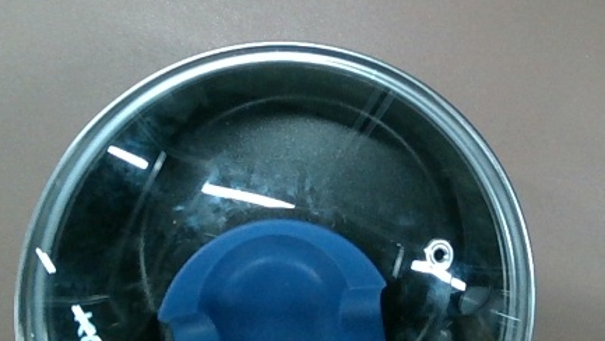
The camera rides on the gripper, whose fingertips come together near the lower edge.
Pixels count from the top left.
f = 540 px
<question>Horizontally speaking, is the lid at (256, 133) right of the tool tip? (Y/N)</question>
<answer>N</answer>
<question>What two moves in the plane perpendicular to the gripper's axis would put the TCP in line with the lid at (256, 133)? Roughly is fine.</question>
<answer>left 1 in; up 2 in</answer>
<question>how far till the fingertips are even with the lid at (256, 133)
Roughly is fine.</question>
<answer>3 in</answer>
